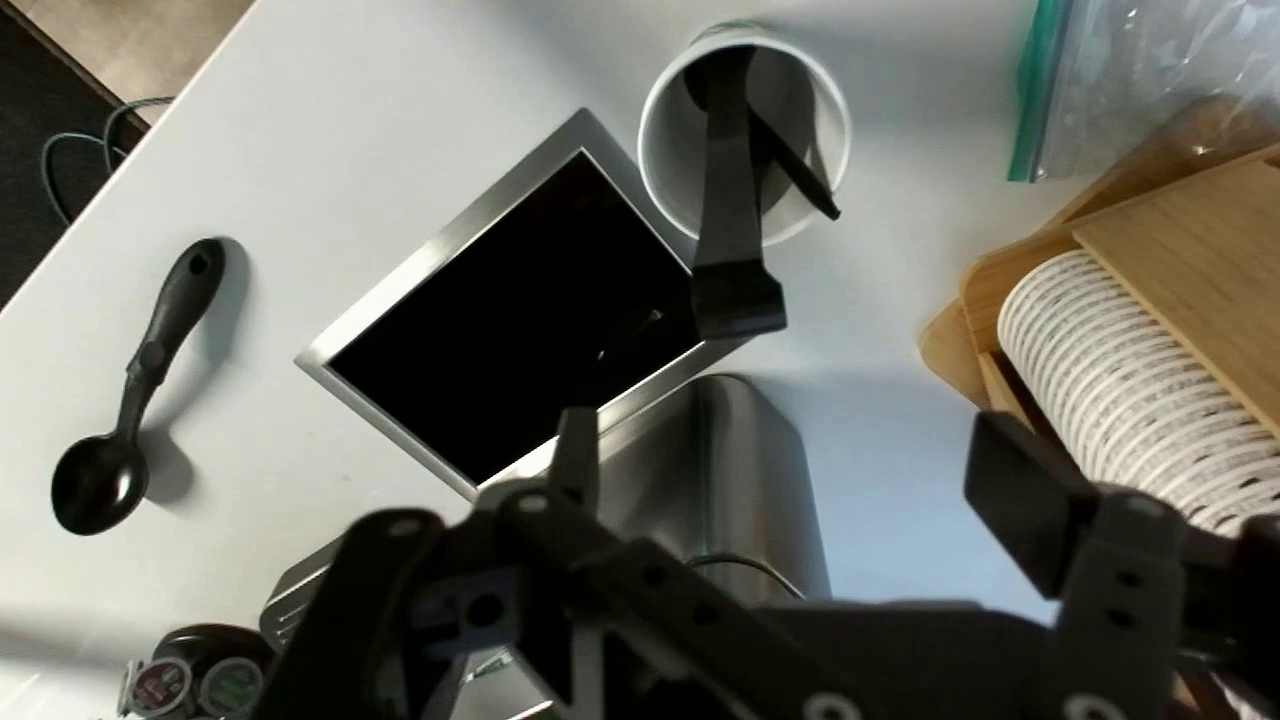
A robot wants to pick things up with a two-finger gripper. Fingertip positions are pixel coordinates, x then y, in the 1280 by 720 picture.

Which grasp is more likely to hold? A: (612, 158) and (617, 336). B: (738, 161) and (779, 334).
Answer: B

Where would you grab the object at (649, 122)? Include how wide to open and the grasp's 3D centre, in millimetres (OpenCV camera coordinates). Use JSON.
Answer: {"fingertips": [[639, 253], [828, 231]], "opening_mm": 68, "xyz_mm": [31, -43, 266]}

